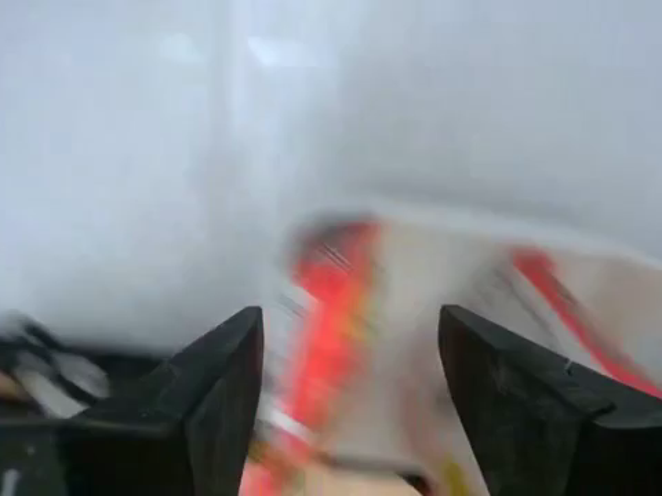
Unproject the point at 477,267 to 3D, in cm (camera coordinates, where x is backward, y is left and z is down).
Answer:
(-23.8, -7.7, 1.1)

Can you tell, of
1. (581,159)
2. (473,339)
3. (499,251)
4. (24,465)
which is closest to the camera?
(24,465)

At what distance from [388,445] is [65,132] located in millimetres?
269

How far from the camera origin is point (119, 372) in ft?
0.87

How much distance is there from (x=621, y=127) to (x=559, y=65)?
0.170 feet

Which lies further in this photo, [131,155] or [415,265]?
[131,155]

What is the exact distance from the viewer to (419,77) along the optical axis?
24.9cm

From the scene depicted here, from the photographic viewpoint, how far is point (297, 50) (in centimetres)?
24.6

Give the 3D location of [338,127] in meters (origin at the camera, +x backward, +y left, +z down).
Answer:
(-0.260, -0.004, -0.070)

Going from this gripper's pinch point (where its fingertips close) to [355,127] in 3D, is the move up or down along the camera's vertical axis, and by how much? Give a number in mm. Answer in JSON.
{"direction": "up", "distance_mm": 90}

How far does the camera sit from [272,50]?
0.25 m

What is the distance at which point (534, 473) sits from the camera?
0.234ft

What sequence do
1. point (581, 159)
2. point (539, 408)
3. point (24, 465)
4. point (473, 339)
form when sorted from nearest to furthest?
1. point (24, 465)
2. point (539, 408)
3. point (473, 339)
4. point (581, 159)

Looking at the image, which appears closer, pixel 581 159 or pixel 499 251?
pixel 499 251

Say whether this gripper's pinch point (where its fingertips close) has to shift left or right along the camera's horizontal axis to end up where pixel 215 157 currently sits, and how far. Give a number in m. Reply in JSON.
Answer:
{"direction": "left", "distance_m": 0.077}

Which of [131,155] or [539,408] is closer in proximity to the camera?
[539,408]

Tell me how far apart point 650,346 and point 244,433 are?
220mm

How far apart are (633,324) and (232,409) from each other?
8.67 inches

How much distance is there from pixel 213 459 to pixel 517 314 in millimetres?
199

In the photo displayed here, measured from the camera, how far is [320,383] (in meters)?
0.18

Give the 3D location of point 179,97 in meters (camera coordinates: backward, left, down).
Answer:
(-0.257, 0.088, -0.088)

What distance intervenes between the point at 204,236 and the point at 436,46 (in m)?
0.18

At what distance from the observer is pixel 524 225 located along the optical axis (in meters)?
0.28

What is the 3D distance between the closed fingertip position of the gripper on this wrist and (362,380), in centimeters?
15.5

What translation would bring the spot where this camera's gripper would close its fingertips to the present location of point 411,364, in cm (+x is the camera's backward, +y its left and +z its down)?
(-14.3, -3.8, 4.5)

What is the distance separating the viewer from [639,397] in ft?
0.21

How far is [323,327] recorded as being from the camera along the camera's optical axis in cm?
17.6
